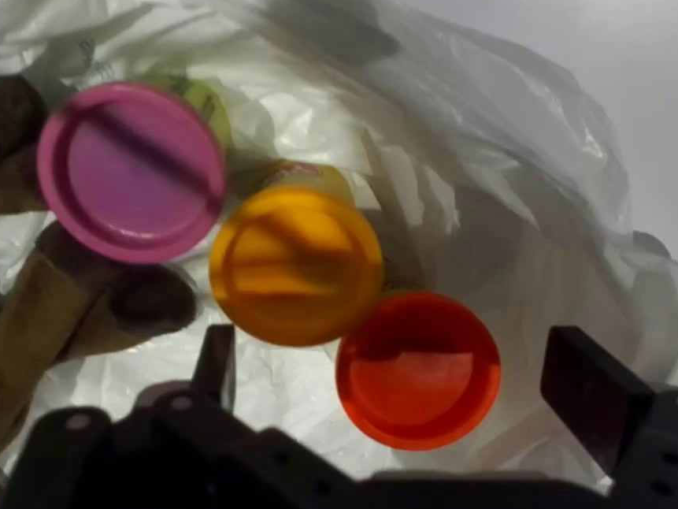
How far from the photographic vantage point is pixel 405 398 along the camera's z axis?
190mm

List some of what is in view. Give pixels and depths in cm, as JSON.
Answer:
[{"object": "red-lidded tub", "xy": [417, 372], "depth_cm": 18.8}, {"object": "pink-purple-lidded tub", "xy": [131, 172], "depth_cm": 15.6}, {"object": "orange-lidded tub", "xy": [296, 265], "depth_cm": 16.9}]

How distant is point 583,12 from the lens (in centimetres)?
18.9

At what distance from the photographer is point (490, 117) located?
146 millimetres

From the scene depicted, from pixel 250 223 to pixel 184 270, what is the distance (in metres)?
0.074

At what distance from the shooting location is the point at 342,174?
198 mm

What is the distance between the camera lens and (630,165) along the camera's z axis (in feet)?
0.699

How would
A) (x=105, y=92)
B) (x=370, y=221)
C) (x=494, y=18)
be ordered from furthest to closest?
(x=370, y=221)
(x=494, y=18)
(x=105, y=92)

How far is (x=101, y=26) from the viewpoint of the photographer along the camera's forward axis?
156 millimetres

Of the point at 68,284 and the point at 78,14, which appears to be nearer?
the point at 78,14

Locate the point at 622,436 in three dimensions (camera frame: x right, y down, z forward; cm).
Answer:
(6.1, 3.9, 13.0)

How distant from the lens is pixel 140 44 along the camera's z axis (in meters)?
0.172

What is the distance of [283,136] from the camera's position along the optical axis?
19.5 centimetres

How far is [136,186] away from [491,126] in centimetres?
9.5

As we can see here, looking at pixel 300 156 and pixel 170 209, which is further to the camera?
pixel 300 156

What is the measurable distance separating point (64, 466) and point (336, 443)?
0.611 feet

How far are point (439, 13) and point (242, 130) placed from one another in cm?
7.3

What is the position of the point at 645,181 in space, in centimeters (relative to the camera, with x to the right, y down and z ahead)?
(10.7, -2.6, 21.6)
